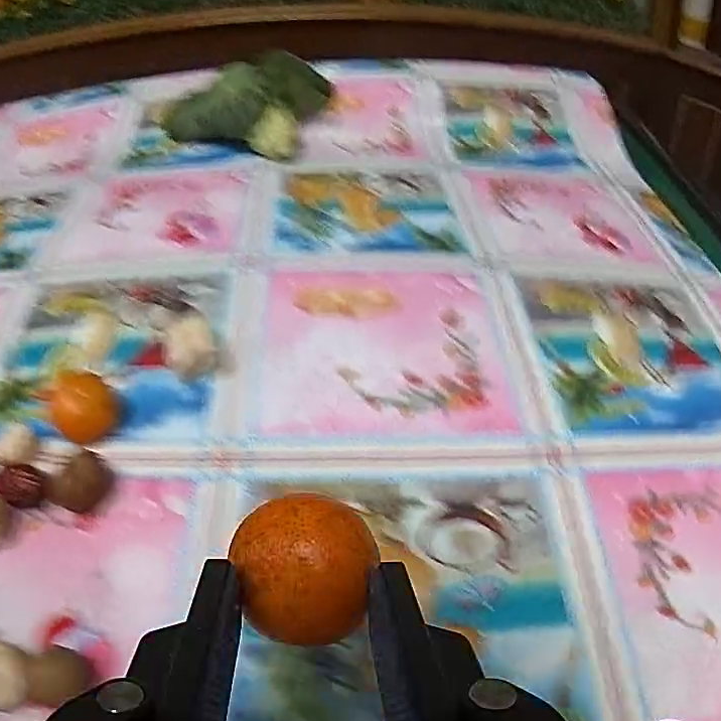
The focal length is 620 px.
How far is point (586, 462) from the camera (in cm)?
25.2
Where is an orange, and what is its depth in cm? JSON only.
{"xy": [303, 554], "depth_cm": 12.3}
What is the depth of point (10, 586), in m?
0.22
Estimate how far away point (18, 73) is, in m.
1.16
